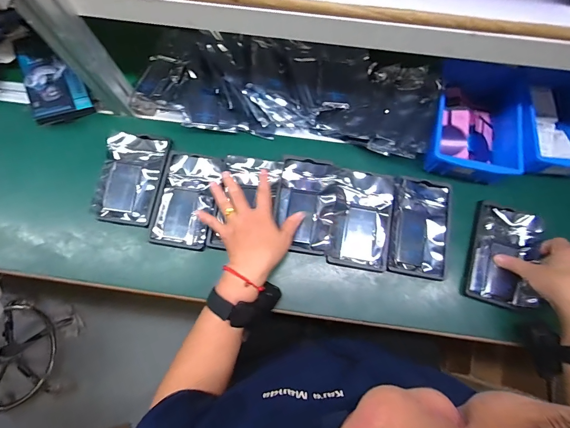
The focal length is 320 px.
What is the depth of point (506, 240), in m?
0.48
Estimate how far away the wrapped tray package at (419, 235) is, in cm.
51.5
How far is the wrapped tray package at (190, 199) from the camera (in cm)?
52.6
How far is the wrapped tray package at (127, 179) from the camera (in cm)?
53.1
